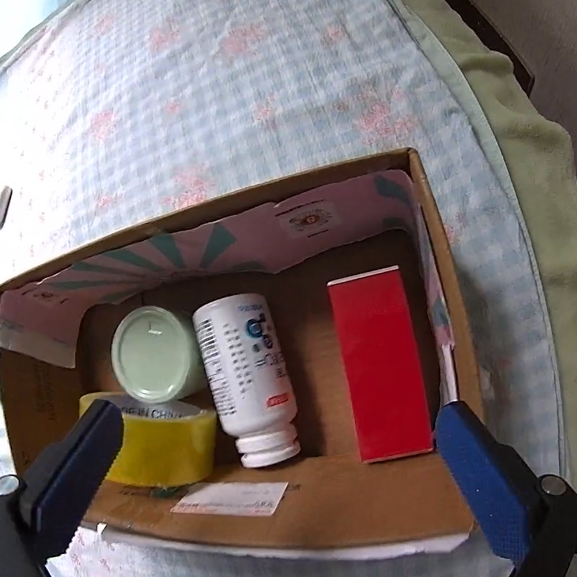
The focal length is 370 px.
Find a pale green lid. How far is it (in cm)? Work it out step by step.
Pixel: (155, 352)
Endpoints: (144, 306), (165, 402)
Size in pixels = sqrt((165 - 144)^2 + (402 - 306)^2) = 98 px
Physical size ≈ 6.8 cm
Distance from the camera = focal length * physical size / size in pixels = 370 * 6.8 / 98 = 25.7 cm
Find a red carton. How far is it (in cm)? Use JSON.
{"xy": [379, 364], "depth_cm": 19.4}
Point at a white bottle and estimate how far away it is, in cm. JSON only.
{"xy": [246, 370], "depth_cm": 22.0}
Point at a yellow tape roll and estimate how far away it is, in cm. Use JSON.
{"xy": [161, 443], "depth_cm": 20.6}
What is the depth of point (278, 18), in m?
0.286
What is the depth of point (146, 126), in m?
0.320
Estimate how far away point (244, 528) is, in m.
0.161
